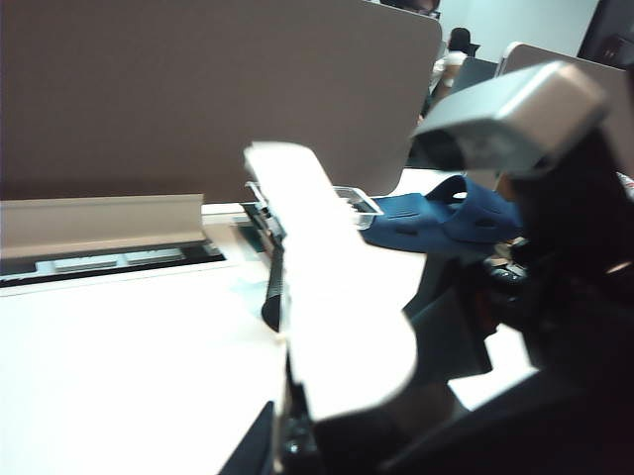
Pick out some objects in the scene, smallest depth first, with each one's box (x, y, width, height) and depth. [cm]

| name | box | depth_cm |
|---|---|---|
| gray desk divider panel | [0, 0, 441, 203] | 55.1 |
| clear plastic box | [247, 181, 136, 49] | 65.9 |

